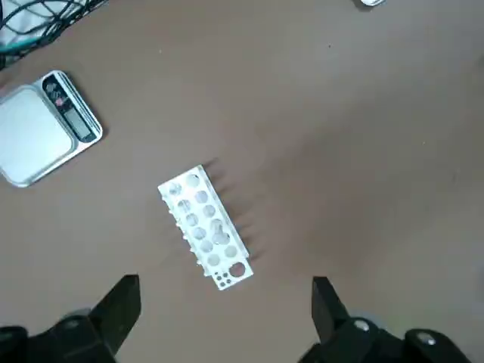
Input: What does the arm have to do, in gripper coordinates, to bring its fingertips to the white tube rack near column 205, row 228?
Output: 0.065 metres left / 0.070 metres down / 0.358 metres forward
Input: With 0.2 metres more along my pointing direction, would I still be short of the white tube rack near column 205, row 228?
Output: yes
